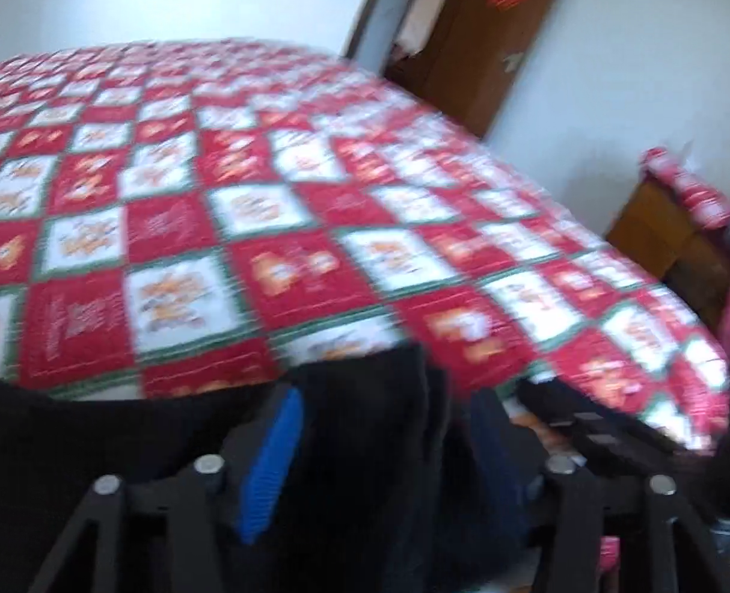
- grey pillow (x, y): can't see any grey pillow
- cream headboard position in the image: not in view
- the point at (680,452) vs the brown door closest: the point at (680,452)
